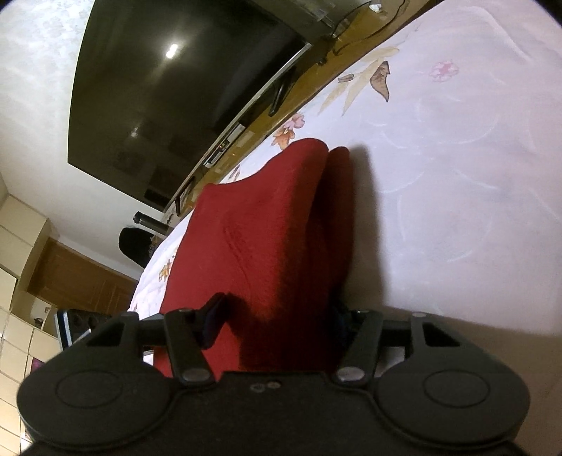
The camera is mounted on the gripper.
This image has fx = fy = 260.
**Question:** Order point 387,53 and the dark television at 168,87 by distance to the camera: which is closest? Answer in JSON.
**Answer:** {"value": "point 387,53"}

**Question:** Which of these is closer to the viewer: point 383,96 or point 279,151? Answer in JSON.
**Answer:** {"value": "point 383,96"}

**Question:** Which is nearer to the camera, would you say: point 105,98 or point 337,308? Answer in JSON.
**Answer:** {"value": "point 337,308"}

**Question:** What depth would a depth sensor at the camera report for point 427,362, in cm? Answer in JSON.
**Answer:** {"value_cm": 5.7}

